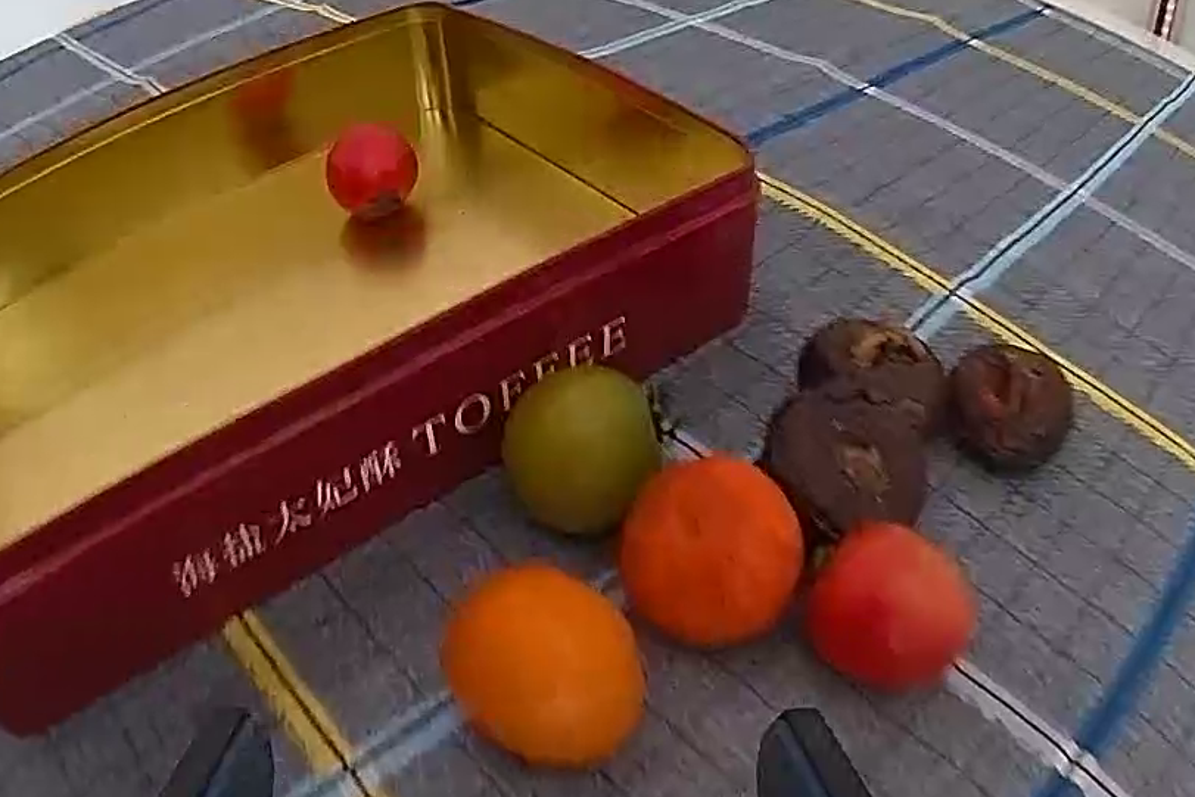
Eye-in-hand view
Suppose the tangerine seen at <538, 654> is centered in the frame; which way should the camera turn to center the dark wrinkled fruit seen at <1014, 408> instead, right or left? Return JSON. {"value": "right"}
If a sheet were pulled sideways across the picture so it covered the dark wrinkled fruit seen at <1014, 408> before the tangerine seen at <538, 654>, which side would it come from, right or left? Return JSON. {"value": "right"}
